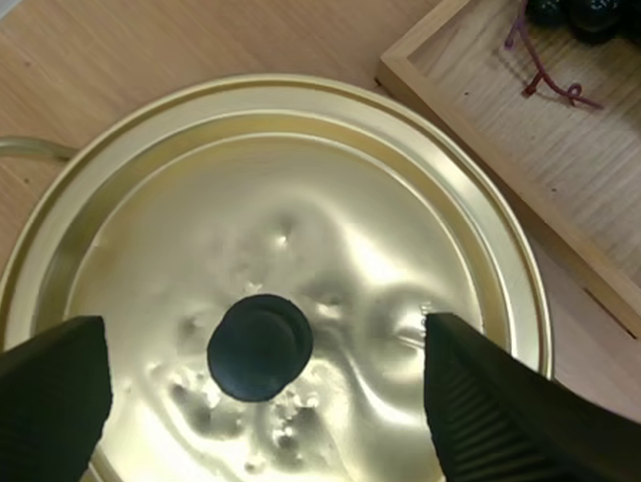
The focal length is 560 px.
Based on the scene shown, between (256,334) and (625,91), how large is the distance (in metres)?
0.195

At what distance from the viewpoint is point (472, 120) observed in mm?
239

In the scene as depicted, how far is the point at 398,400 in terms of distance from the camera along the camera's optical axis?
0.559 ft

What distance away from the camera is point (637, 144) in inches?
9.26

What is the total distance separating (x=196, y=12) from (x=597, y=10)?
173 mm

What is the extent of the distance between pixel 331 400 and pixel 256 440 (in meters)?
0.025

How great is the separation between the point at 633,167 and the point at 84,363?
22.5cm

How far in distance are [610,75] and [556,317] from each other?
0.352 ft

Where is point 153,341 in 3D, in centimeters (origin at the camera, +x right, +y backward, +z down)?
(-5.1, -17.5, 3.1)

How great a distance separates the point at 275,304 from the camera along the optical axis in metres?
0.162

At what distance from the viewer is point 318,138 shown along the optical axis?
18.0cm

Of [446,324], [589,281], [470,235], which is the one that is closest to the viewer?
[446,324]

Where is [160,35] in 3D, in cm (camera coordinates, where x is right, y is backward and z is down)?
(-7.5, -25.6, -9.7)

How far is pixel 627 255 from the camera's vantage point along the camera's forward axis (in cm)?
23.3

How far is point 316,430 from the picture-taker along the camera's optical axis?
0.169 metres

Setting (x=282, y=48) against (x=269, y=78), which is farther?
(x=282, y=48)

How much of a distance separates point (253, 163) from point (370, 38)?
0.108 metres

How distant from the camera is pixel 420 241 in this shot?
0.573 feet

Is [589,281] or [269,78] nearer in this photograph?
[269,78]

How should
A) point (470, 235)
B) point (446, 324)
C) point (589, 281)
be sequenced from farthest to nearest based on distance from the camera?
point (589, 281)
point (470, 235)
point (446, 324)

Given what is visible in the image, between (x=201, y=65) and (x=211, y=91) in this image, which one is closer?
(x=211, y=91)

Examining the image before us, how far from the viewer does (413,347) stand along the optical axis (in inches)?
6.76

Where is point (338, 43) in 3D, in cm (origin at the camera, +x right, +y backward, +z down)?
(0.8, -25.2, -9.1)
